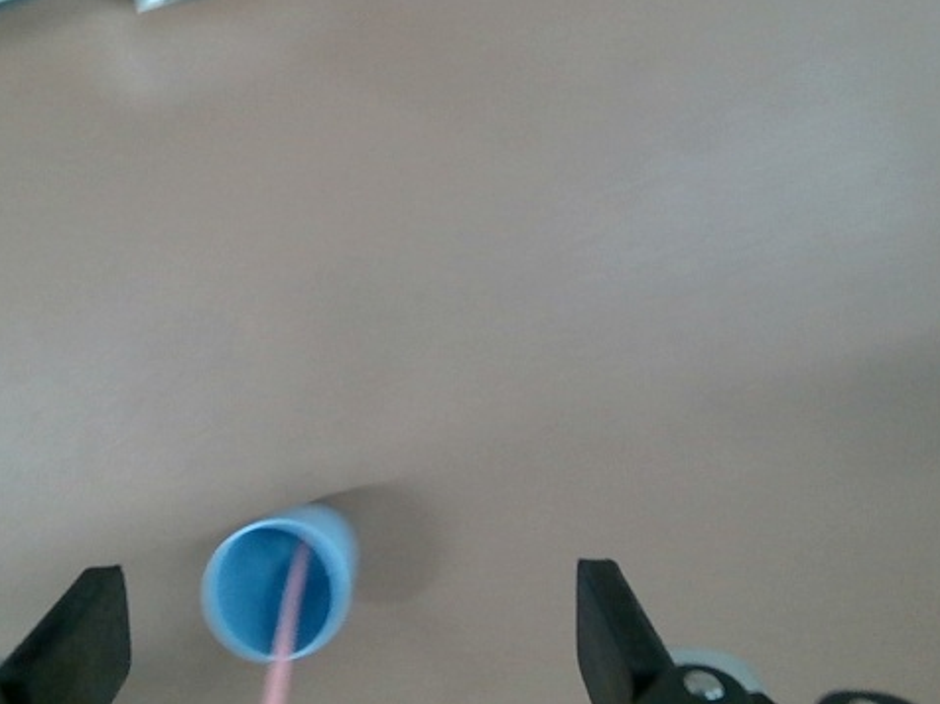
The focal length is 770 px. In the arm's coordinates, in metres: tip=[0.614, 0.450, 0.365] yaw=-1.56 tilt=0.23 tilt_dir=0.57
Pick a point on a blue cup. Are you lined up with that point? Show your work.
Blue cup: at (280, 584)
Spot straight below the gripper: (451, 425)
Error right in the image ≈ -0.115 m
Error up in the image ≈ -0.102 m
Image right, in the arm's axes = (cos(yaw), sin(yaw)) = (cos(-1.56), sin(-1.56)) = (0.011, -1.000)
Image up, in the arm's axes = (-sin(yaw), cos(yaw)) = (1.000, 0.011)
Move = error right · image right + error up · image up = -0.115 · (0.011, -1.000) + (-0.102) · (1.000, 0.011) = (-0.103, 0.114) m
Goal = tip + move = (0.614, 0.450) + (-0.103, 0.114) = (0.511, 0.564) m
Distance to move = √((-0.103)² + 0.114²) = 0.154 m
Lined up (within 0.02 m)? 0.154 ≥ 0.02, so no
